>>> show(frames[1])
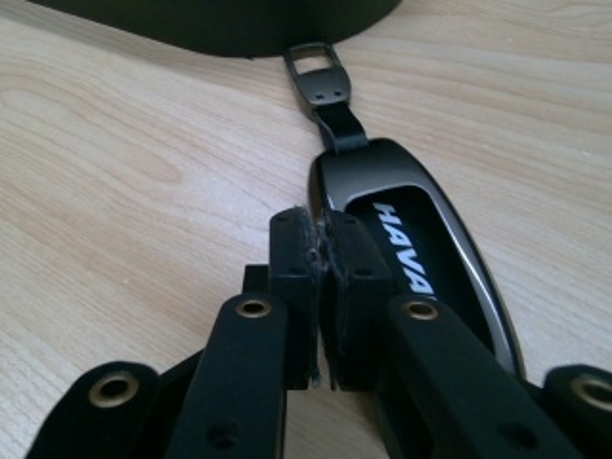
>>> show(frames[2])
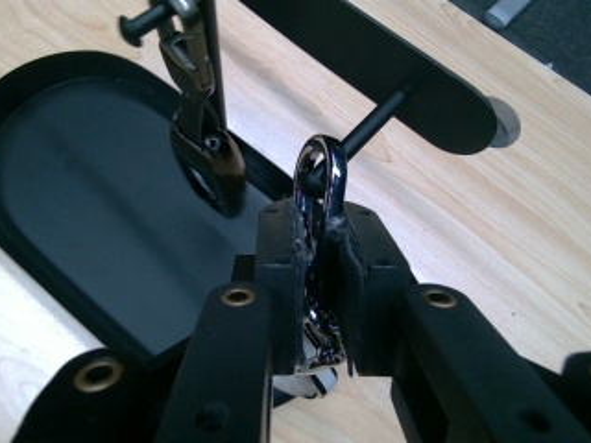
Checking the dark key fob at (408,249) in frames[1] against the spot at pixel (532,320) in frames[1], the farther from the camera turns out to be the spot at pixel (532,320) in frames[1].
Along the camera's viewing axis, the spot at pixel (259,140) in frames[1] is 6.1 inches out.
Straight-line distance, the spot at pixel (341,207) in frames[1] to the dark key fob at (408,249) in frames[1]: 0.7 inches.
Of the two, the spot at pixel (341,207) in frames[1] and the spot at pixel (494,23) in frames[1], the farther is the spot at pixel (494,23) in frames[1].
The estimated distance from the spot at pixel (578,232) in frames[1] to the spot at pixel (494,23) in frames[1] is 4.1 inches.
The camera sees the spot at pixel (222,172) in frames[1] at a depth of 5.8 inches.
